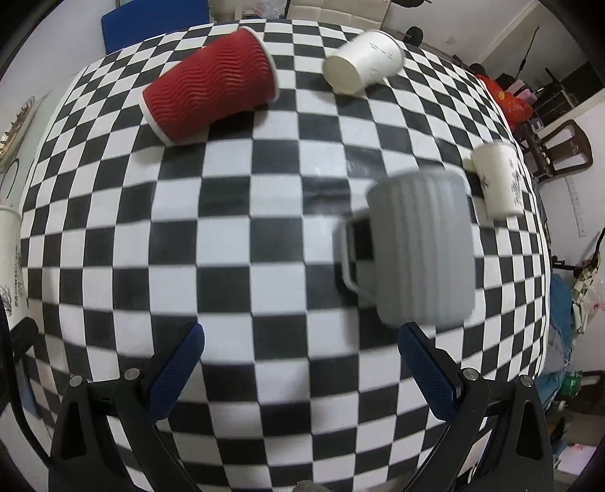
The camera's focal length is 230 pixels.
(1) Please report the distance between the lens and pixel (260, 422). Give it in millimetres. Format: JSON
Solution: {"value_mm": 164}
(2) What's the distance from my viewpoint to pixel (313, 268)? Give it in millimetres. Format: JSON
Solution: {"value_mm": 191}
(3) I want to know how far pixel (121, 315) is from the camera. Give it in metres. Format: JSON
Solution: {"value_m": 0.156}
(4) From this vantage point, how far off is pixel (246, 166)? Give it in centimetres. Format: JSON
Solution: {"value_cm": 19.3}
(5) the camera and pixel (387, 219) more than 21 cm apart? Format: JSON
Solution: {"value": false}
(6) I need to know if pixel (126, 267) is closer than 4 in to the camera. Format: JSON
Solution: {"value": false}
